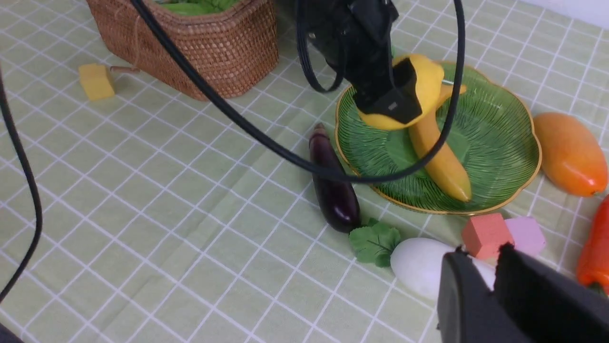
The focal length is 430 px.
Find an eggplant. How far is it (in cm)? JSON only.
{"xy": [337, 198], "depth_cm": 47.8}
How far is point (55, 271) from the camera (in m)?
0.466
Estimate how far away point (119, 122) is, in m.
0.587
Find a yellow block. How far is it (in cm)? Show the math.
Position in the image: (96, 82)
Opposite edges: (92, 64), (100, 99)
Size in the image = sqrt((100 - 92)**2 + (99 - 64)**2) = 36 px
Actual size ~ 4.8 cm
Depth = focal length * actual size / size in the image = 430 * 4.8 / 36 = 57.3 cm
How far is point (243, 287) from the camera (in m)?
0.455
